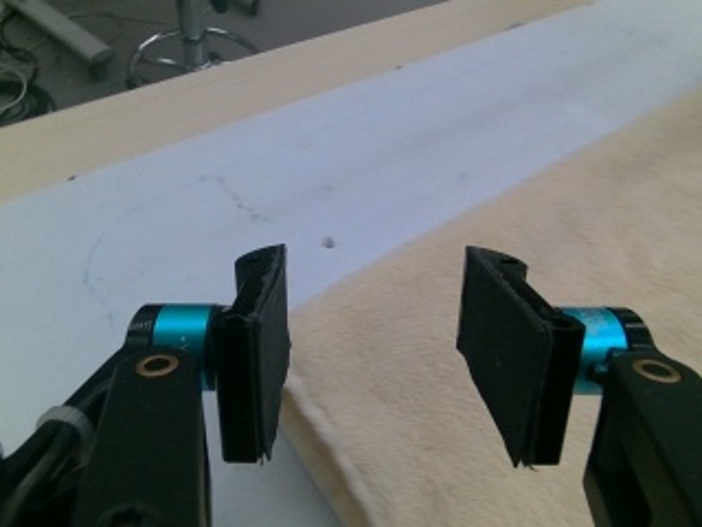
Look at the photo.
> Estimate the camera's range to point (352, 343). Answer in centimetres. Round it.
17 centimetres
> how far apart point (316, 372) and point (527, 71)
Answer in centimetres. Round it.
26 centimetres
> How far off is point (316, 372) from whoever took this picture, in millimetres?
165 millimetres
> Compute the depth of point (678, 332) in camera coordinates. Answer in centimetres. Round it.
19 centimetres
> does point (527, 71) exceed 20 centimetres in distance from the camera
yes
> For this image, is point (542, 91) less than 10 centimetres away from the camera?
no
